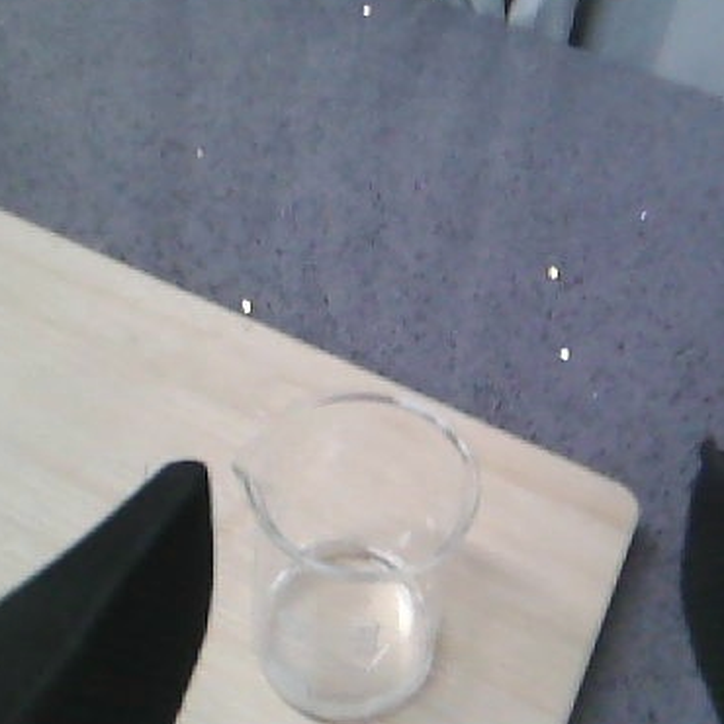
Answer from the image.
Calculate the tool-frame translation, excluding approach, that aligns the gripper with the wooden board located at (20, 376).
It's 12.9 cm left and 6.1 cm down.
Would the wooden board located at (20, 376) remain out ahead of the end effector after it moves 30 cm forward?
No.
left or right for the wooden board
Left, no doubt.
